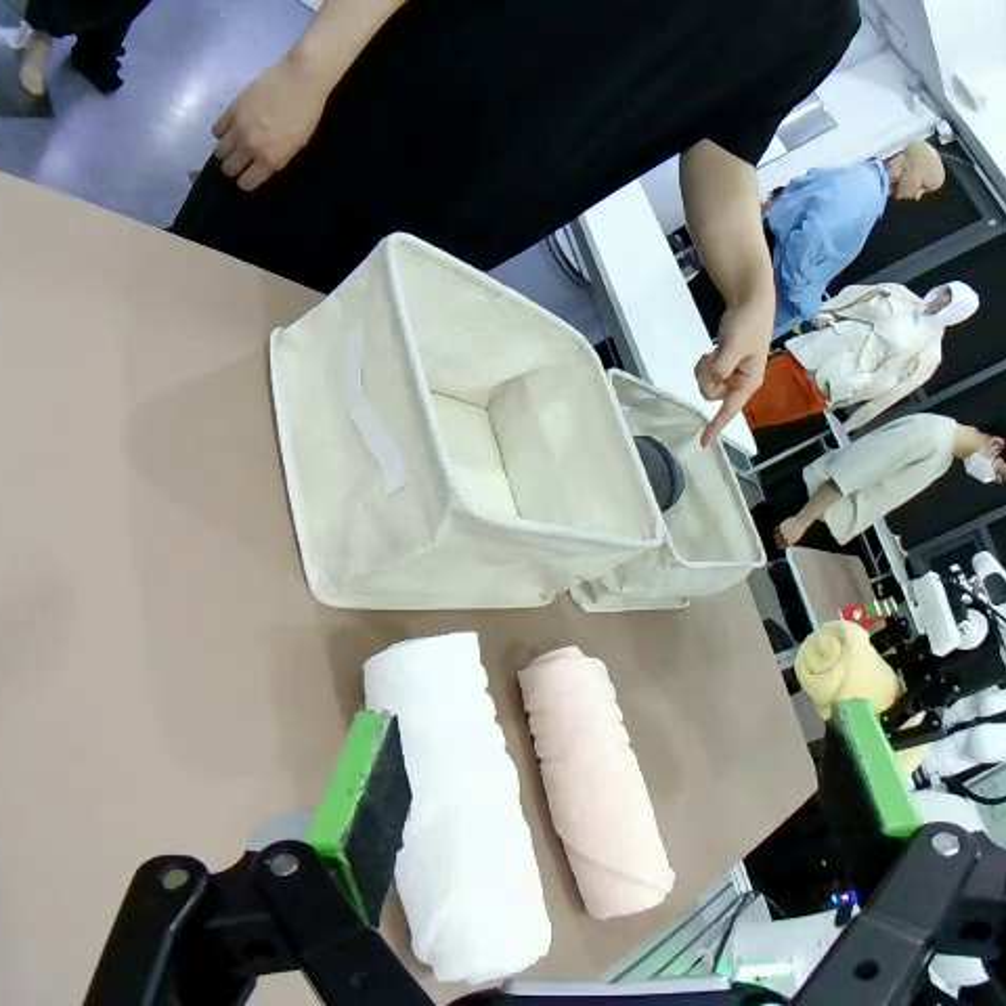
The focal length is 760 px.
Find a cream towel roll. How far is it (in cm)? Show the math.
Position in the image: (602, 816)
Edges: (547, 796), (639, 768)
Size in the image = sqrt((639 - 547)^2 + (796 - 768)^2) = 96 px
Physical size: about 7.4 cm
Depth = focal length * physical size / size in the image = 760 * 7.4 / 96 = 58.6 cm
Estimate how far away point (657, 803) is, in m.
0.703
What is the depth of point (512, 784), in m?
0.444
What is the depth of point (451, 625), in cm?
57.0
